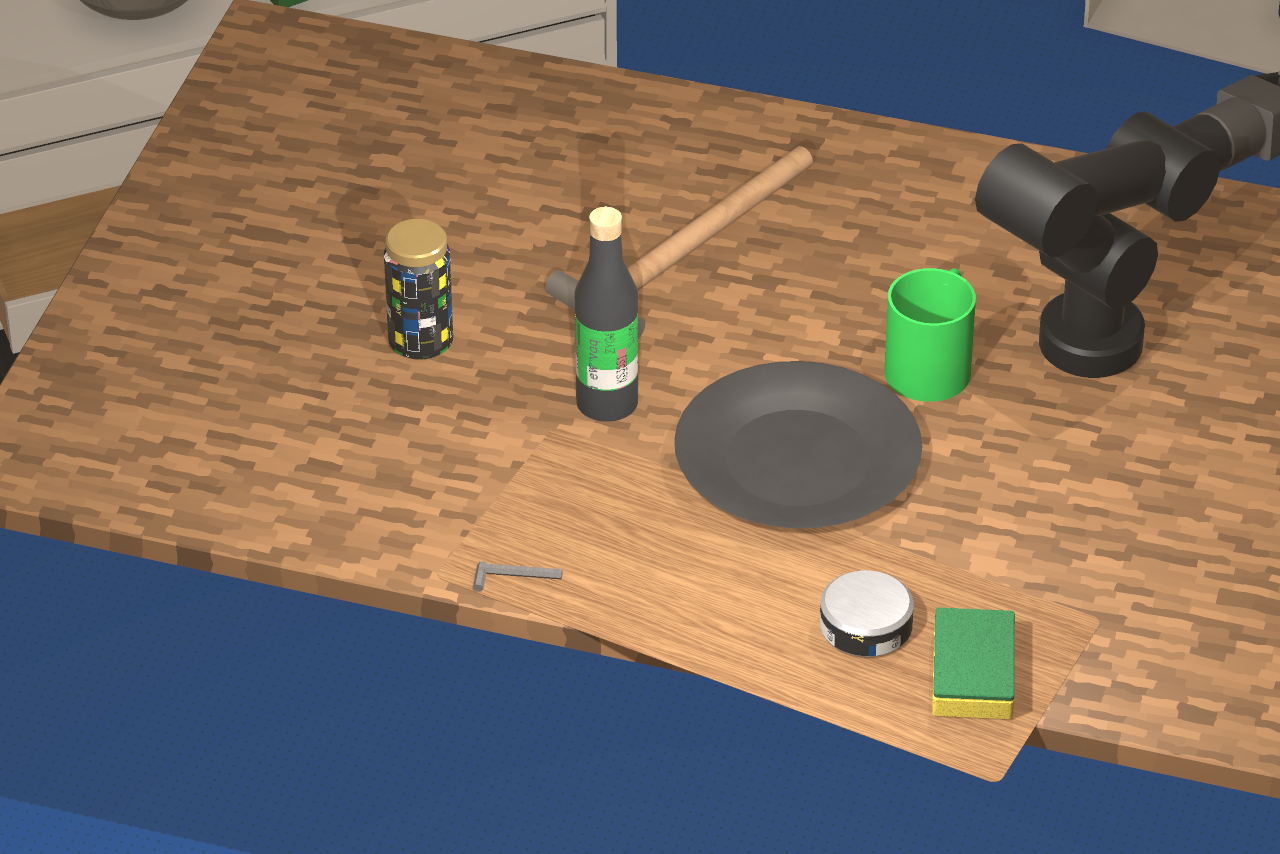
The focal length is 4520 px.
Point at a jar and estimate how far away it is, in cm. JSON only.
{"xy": [418, 289], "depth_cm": 435.4}
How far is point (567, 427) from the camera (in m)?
4.35
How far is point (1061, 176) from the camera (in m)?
4.19
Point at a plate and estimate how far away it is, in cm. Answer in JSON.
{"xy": [798, 444], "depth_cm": 432.3}
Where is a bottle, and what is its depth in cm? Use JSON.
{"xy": [606, 325], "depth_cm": 427.2}
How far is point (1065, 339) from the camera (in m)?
4.39
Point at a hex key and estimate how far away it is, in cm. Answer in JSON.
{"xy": [512, 571], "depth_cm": 419.1}
